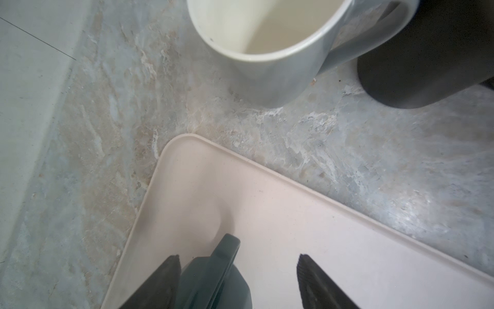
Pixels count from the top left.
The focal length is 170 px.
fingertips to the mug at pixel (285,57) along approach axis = 0.03 metres
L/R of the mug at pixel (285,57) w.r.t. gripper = Right
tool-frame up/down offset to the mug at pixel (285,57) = Up by 0.09 metres
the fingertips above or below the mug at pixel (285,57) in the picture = Below
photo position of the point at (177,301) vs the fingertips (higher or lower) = Lower
